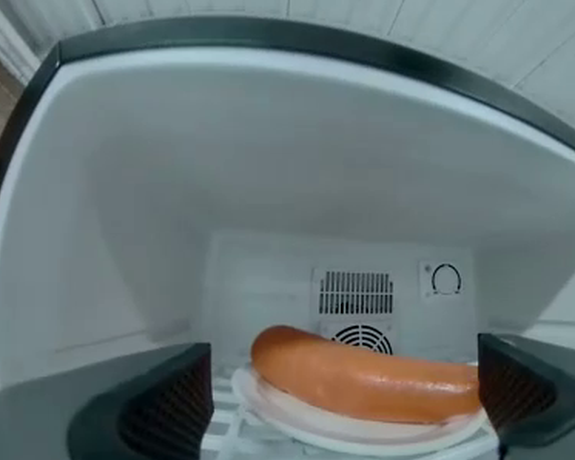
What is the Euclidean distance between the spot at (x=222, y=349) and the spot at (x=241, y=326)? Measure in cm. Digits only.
2.9
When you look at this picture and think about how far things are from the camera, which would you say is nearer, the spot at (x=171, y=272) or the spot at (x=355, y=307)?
spot at (x=171, y=272)
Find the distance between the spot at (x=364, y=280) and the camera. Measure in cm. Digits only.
22.4
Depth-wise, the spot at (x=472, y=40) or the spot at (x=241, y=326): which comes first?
spot at (x=241, y=326)
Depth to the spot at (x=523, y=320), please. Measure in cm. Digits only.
14.7
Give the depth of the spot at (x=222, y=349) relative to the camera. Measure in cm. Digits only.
21.2
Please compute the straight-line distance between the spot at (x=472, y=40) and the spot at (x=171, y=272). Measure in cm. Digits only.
205.8
